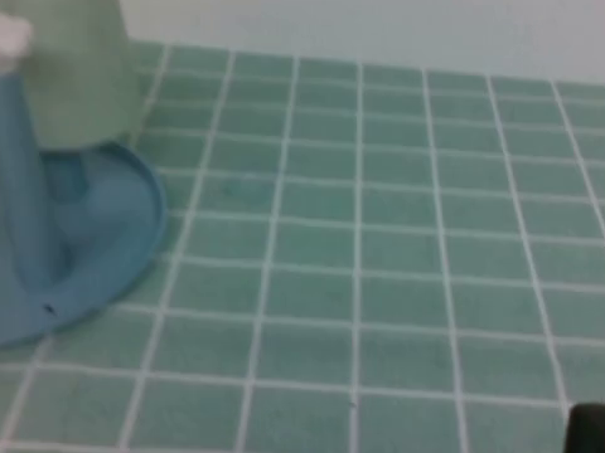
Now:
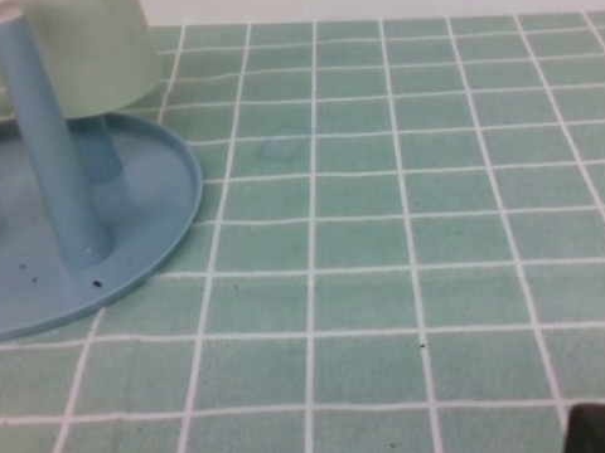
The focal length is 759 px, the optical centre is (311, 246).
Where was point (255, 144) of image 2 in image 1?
[223, 179]
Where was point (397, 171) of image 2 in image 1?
[355, 225]
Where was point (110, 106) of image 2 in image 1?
[84, 141]
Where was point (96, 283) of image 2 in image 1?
[48, 309]
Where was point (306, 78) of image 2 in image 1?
[282, 116]
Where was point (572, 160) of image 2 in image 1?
[518, 234]
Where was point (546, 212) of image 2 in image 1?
[486, 283]
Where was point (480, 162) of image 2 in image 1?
[434, 225]
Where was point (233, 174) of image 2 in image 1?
[198, 208]
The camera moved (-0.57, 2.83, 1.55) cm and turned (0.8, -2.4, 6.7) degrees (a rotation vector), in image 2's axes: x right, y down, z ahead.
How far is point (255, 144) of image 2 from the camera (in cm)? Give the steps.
Match in image 1: (223, 179)
Lens distortion: small
Corrected for the turn = (223, 179) rotated by (-0.8, 2.4, -6.7) degrees = (249, 199)
Disparity in y = 199 - 144 = 55 px
Pixels from centre = 199 - 246 = -47 px
Depth = (focal length · move down - pixels from centre · move ahead) / disparity = (759 · 2.83 - (-47) · 1.55) / 55 = (2147.97 - (-72.85)) / 55 = 2220.82 / 55 = 40.4 cm
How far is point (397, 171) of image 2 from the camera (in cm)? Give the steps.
Match in image 1: (355, 225)
Lens distortion: small
Corrected for the turn = (355, 225) rotated by (-0.8, 2.4, -6.7) degrees = (385, 229)
Disparity in y = 229 - 171 = 58 px
Pixels from centre = 229 - 246 = -17 px
Depth = (focal length · move down - pixels from centre · move ahead) / disparity = (759 · 2.83 - (-17) · 1.55) / 58 = (2147.97 - (-26.35)) / 58 = 2174.32 / 58 = 37.5 cm
